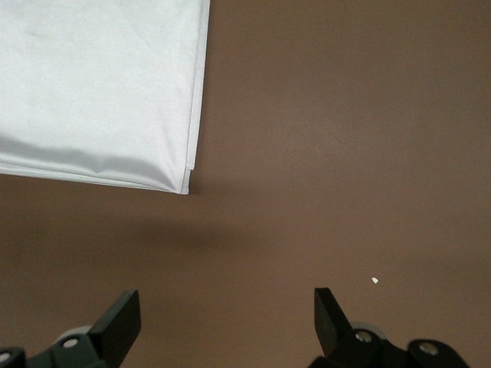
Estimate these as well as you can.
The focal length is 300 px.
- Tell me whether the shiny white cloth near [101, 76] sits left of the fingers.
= Yes
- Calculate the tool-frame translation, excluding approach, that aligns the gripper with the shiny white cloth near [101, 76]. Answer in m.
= 0.205 left; 0.190 up
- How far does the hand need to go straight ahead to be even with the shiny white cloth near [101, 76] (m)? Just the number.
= 0.305
